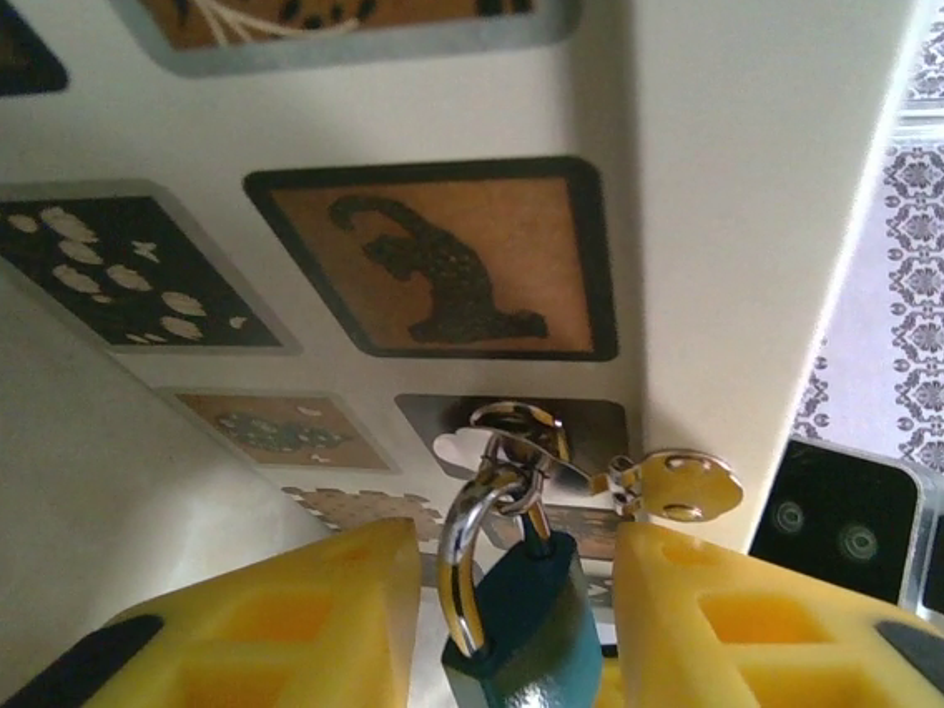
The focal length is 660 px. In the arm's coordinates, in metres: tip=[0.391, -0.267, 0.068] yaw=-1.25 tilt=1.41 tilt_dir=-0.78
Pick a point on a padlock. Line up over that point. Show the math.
Padlock: at (522, 627)
Going straight down, the gripper lands at: (516, 553)
Error right in the image ≈ -0.007 m
Error up in the image ≈ -0.007 m
Image right, in the arm's axes = (cos(yaw), sin(yaw)) = (cos(-1.25), sin(-1.25)) = (0.315, -0.949)
Image up, in the arm's axes = (-sin(yaw), cos(yaw)) = (0.949, 0.315)
Move = error right * image right + error up * image up = -0.007 * (0.315, -0.949) + (-0.007) * (0.949, 0.315) = (-0.009, 0.004) m
Goal = tip + move = (0.391, -0.267) + (-0.009, 0.004) = (0.382, -0.263) m
Length of the move = sqrt((-0.009)^2 + 0.004^2) = 0.010 m
Lined up before the move (within 0.02 m)? 0.010 < 0.02, so yes
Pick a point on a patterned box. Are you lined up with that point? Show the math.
Patterned box: at (738, 160)
Going straight down, the gripper lands at: (516, 553)
Error right in the image ≈ -0.047 m, after correcting for the viewing angle (in raw pixels, the point is right of the landing spot)
Error up in the image ≈ 0.044 m
Image right, in the arm's axes = (cos(yaw), sin(yaw)) = (cos(-1.25), sin(-1.25)) = (0.315, -0.949)
Image up, in the arm's axes = (-sin(yaw), cos(yaw)) = (0.949, 0.315)
Move = error right * image right + error up * image up = -0.047 * (0.315, -0.949) + 0.044 * (0.949, 0.315) = (0.027, 0.058) m
Goal = tip + move = (0.391, -0.267) + (0.027, 0.058) = (0.418, -0.209) m
Length of the move = sqrt(0.027^2 + 0.058^2) = 0.064 m
Lined up (within 0.02 m)? 0.064 >= 0.02, so no
